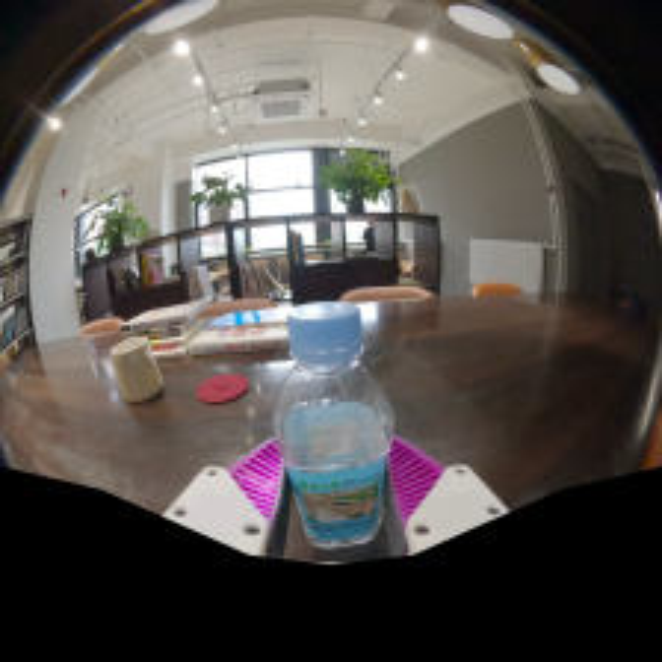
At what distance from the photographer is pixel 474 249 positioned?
3.51 m

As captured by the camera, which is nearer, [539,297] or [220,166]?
[539,297]

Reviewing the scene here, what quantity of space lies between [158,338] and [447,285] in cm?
487.3

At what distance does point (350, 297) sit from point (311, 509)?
905 mm

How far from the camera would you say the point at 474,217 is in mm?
3375

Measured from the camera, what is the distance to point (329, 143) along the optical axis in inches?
200.73

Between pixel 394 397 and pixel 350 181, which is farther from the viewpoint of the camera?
pixel 350 181

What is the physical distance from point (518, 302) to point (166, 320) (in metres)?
1.20

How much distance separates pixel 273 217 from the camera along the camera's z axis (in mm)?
1551

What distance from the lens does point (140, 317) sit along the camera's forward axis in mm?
608

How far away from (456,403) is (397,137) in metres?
6.65

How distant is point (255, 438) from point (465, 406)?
26.9 cm

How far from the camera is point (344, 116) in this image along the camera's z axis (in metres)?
4.34

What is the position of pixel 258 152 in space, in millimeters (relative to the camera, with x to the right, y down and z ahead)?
(-1837, -4470, 5155)

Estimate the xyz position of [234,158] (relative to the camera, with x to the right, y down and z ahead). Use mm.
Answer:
(-2442, -4342, 5098)

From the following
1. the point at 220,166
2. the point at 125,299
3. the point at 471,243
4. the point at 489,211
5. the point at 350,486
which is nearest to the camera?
the point at 350,486

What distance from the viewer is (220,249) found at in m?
5.34

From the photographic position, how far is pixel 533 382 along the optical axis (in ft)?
1.04

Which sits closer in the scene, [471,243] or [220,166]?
[471,243]

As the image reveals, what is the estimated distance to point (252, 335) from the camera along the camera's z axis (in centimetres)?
54.8

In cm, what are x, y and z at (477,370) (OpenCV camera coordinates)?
(24.6, 6.9, 38.5)

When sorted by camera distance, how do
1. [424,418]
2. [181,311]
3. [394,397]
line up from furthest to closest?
[181,311]
[394,397]
[424,418]

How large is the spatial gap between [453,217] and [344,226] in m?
3.35
